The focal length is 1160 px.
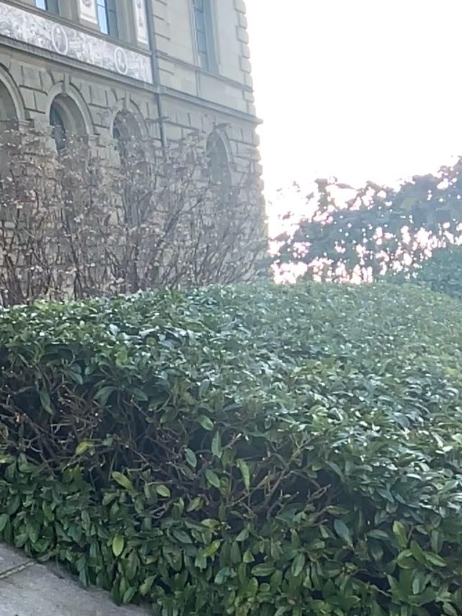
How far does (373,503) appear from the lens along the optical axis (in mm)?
3462

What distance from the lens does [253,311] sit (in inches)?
184

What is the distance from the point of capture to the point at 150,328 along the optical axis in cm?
414

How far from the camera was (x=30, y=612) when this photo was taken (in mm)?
3399

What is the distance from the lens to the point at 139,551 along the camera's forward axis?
360 cm

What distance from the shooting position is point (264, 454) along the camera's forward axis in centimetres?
358

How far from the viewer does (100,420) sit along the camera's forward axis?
375 centimetres

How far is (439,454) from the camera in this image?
3.72m

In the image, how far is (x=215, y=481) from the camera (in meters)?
3.57
